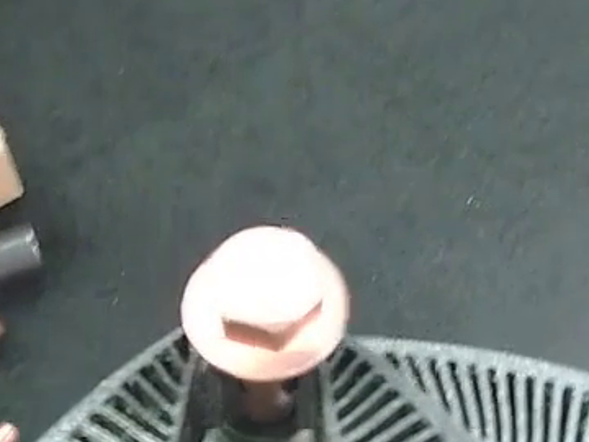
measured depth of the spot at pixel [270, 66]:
10 inches
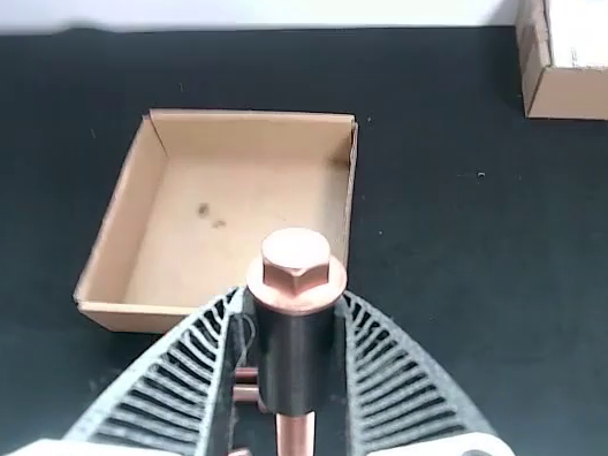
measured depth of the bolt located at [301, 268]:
4 inches
